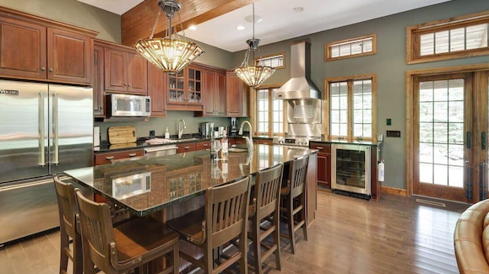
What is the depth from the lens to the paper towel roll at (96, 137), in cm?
366.4
